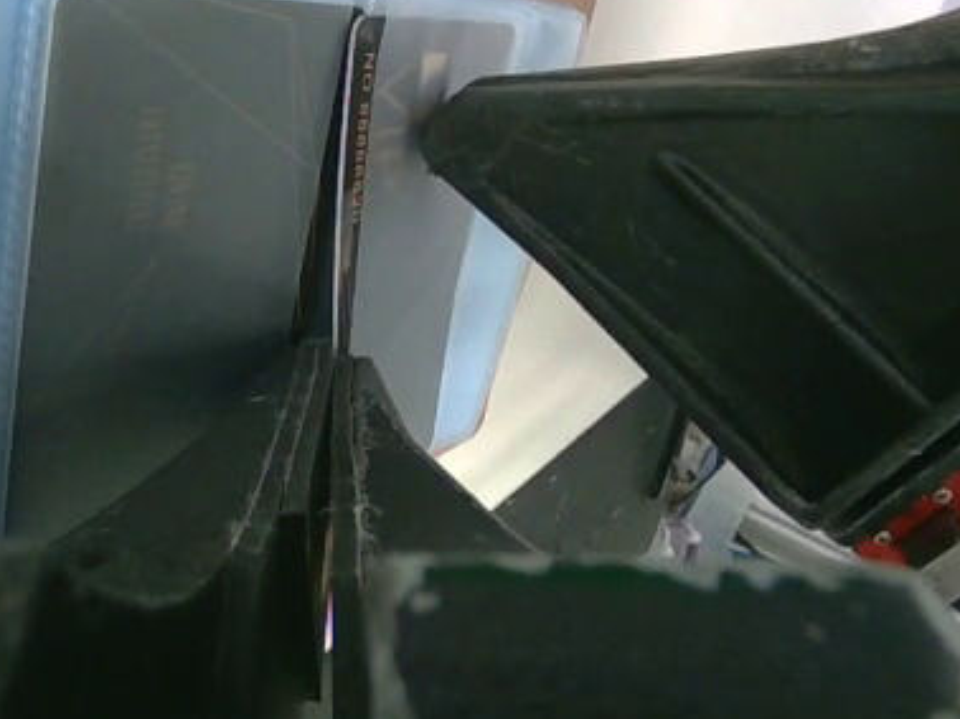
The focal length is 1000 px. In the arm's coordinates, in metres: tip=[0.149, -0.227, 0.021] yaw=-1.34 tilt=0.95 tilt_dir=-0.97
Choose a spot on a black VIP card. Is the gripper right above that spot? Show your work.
Black VIP card: pixel (186, 105)
Spot straight below the gripper: (287, 340)
Offset right in the picture ≈ -0.015 m
Offset up in the picture ≈ 0.046 m
Picture right, in the arm's axes = (cos(yaw), sin(yaw)) = (cos(-1.34), sin(-1.34)) = (0.229, -0.973)
Picture up, in the arm's axes = (-sin(yaw), cos(yaw)) = (0.973, 0.229)
Move = offset right × picture right + offset up × picture up = -0.015 × (0.229, -0.973) + 0.046 × (0.973, 0.229) = (0.041, 0.025) m
New position = tip + move = (0.149, -0.227) + (0.041, 0.025) = (0.190, -0.202) m
Distance to move = √(0.041² + 0.025²) = 0.048 m
Lined up (within 0.02 m)? 0.048 ≥ 0.02, so no
